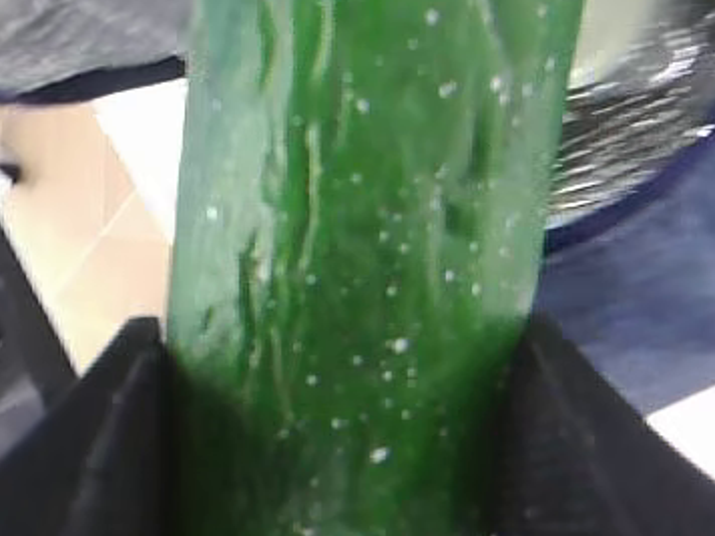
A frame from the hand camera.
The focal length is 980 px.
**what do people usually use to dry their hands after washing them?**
a towel

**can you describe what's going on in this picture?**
a long green thing with pale streaks and white specks fills the middle of the view, very close to the camera. dark gripper fingers sit on both sides near the bottom. behind it there are shiny grey shapes, a beige area and something dark blue.

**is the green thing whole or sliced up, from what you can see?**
looks unsliced

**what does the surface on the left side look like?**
beige, with thin pale lines

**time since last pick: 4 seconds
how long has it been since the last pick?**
it's been 4 seconds since the last pick.

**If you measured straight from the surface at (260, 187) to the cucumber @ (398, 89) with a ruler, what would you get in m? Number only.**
0.016

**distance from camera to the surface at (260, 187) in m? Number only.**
0.091

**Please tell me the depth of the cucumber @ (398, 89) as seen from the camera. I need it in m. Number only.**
0.087

